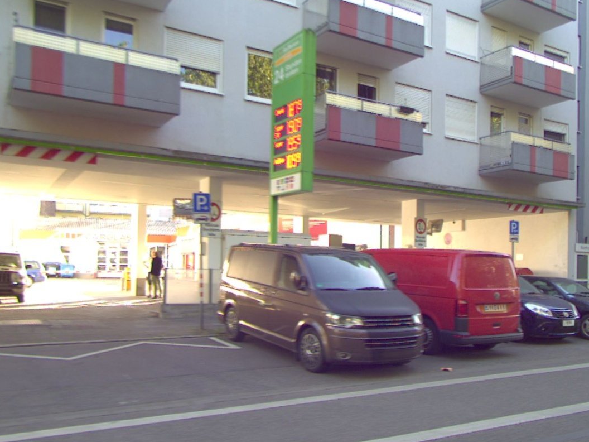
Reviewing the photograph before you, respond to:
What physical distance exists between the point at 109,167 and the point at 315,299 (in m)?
9.24

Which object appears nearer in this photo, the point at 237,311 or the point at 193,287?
the point at 237,311

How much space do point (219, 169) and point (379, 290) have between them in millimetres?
7877

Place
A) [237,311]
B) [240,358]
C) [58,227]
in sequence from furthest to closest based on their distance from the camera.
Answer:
[58,227]
[237,311]
[240,358]

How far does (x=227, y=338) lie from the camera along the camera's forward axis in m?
10.5

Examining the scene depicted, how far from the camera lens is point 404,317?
27.7ft

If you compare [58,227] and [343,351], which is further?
[58,227]

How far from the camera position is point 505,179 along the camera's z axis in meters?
20.7

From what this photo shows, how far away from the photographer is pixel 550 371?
8.05 metres

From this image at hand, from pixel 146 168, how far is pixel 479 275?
9364 millimetres

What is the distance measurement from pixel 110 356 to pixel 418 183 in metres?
11.9

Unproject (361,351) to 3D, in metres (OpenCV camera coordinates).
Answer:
(0.97, 1.82, 7.90)

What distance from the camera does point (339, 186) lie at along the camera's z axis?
17.9 meters

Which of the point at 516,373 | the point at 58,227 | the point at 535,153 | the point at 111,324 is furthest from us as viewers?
the point at 58,227

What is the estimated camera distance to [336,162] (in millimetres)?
16716

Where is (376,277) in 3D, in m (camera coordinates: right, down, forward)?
(1.39, 0.91, 9.22)

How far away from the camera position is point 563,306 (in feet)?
39.7

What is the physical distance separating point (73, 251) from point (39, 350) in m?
46.0

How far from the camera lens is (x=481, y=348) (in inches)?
406

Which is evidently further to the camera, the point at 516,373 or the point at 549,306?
the point at 549,306

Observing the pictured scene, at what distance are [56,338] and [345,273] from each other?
5450 millimetres

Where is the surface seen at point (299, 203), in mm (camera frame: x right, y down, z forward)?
(206, -685, 23081)

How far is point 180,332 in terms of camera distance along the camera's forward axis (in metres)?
10.9
